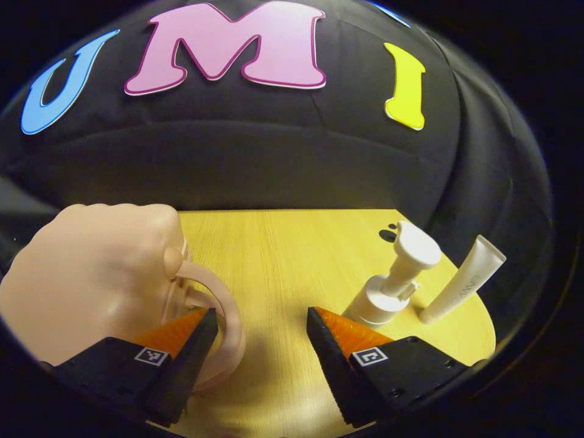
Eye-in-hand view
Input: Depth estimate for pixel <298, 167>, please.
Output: 42.0 centimeters
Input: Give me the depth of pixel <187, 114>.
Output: 27.4 centimeters
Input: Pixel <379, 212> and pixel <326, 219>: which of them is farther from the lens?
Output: pixel <379, 212>
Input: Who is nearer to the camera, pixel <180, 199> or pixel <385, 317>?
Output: pixel <385, 317>
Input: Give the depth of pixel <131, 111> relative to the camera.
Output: 21.9 centimeters
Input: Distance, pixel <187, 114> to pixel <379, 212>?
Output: 57.5 centimeters
